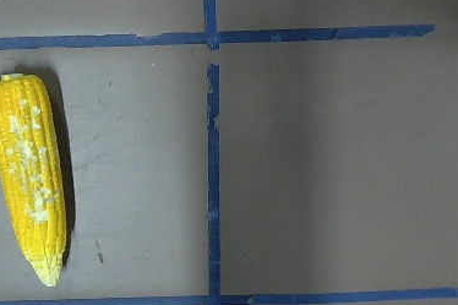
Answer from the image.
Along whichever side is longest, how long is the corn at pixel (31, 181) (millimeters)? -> about 187 mm
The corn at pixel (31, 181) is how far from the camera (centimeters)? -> about 46.0 cm
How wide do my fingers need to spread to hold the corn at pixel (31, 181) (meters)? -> about 0.048 m
